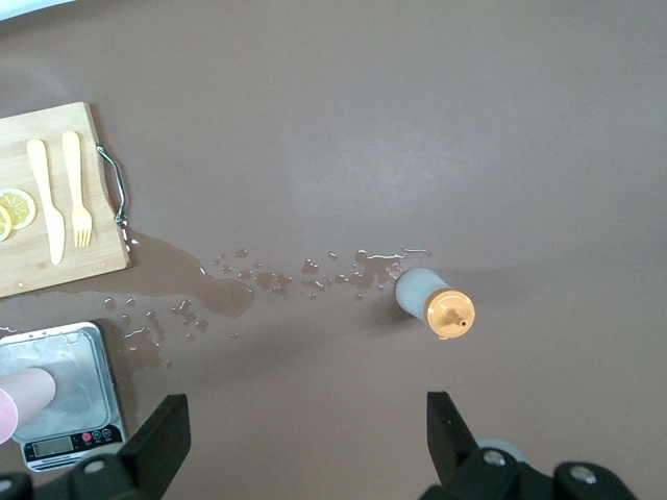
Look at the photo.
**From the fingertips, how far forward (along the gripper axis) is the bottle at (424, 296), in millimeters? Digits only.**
314

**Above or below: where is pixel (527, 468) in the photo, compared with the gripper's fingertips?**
below

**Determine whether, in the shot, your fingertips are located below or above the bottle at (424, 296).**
below

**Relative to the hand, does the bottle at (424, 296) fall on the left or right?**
right

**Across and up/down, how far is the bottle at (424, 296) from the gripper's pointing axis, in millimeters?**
119 to the right, 30 down

